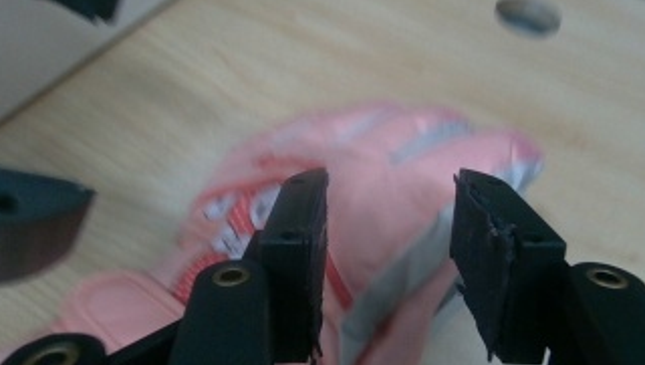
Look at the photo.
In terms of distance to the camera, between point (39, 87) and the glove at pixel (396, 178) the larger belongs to point (39, 87).
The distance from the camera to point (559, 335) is 6.8 centimetres.
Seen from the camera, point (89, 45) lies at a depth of 27.5 centimetres.
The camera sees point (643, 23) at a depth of 32.3 centimetres.
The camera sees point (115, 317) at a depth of 9.8 centimetres.
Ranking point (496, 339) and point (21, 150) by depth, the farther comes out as point (21, 150).
